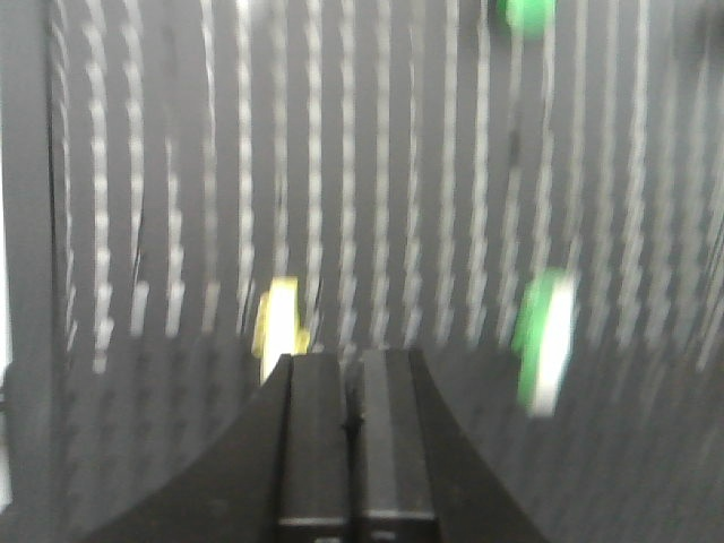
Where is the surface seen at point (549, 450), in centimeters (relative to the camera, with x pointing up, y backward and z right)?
(-10.8, -29.7, 10.6)

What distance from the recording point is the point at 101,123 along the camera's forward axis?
25.8 cm

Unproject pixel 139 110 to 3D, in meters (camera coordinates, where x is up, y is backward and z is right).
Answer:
(0.064, -0.260, -0.097)

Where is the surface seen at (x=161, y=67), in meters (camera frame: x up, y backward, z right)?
(0.084, -0.261, -0.088)

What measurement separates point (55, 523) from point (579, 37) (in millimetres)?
352

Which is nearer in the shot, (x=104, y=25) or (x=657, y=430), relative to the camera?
(x=104, y=25)

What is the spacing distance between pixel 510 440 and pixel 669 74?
0.212 m

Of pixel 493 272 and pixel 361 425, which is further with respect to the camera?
pixel 493 272

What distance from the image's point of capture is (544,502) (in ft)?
0.977

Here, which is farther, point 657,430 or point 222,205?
point 657,430

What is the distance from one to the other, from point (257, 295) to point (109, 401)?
0.084 metres

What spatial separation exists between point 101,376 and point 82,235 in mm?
67

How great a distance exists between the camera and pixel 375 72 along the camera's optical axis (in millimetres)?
274

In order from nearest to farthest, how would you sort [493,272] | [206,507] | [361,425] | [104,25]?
1. [206,507]
2. [361,425]
3. [104,25]
4. [493,272]

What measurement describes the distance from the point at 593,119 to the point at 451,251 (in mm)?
103

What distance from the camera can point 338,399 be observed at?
95mm

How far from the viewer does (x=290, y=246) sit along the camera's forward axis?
0.894ft

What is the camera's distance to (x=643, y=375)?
305 millimetres

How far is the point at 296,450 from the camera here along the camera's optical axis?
3.24 inches

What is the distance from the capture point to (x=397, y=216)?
11.00 inches

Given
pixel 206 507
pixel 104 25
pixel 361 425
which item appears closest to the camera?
pixel 206 507

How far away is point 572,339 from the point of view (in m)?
0.297

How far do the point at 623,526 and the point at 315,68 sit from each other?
0.293 metres
